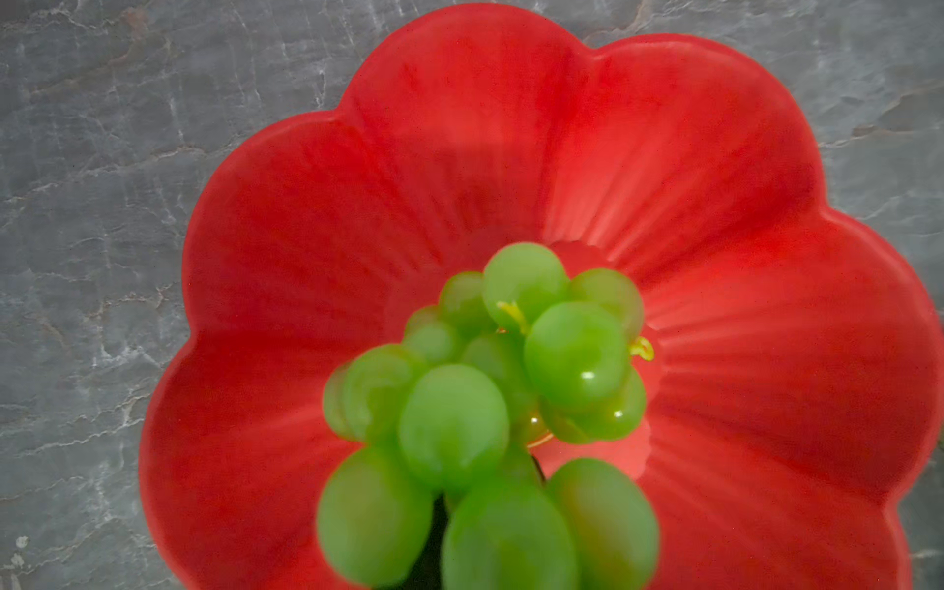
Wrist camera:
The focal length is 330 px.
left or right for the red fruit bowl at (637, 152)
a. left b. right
b
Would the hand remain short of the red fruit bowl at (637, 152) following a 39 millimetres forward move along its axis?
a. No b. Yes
b
